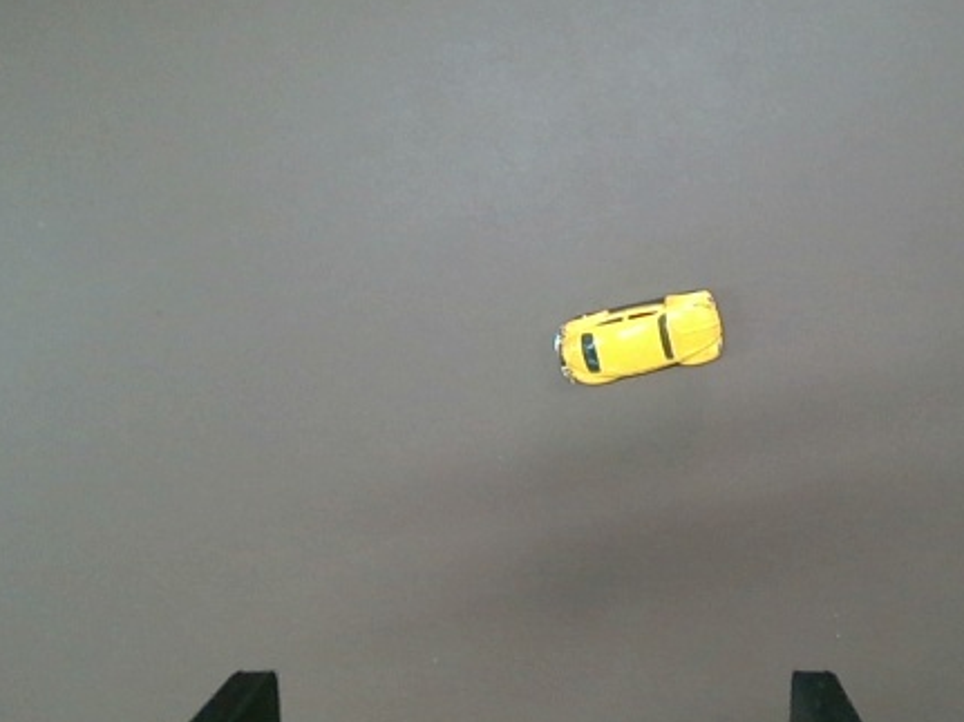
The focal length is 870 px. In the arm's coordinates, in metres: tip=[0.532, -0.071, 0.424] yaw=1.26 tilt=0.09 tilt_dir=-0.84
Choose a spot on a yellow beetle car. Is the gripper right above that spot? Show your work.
Yellow beetle car: at (672, 331)
Spot straight below the gripper: (606, 351)
Offset right in the image ≈ 0.042 m
Offset up in the image ≈ 0.011 m
Image right, in the arm's axes = (cos(yaw), sin(yaw)) = (cos(1.26), sin(1.26)) = (0.306, 0.952)
Image up, in the arm's axes = (-sin(yaw), cos(yaw)) = (-0.952, 0.306)
Move = offset right × image right + offset up × image up = 0.042 × (0.306, 0.952) + 0.011 × (-0.952, 0.306) = (0.002, 0.043) m
Goal = tip + move = (0.532, -0.071) + (0.002, 0.043) = (0.534, -0.028) m
Length of the move = √(0.002² + 0.043²) = 0.043 m
Lined up (within 0.02 m)? 0.043 ≥ 0.02, so no
